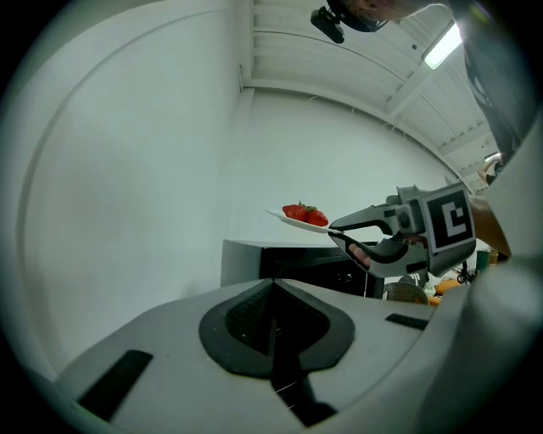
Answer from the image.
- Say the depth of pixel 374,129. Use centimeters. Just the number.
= 121.2
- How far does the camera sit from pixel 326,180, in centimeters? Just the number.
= 105.3
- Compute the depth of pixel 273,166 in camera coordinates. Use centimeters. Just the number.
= 103.8
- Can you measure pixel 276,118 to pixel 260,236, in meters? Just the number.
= 1.187
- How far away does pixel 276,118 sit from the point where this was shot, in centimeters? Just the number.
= 112.7
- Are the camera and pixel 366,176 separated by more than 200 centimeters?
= no
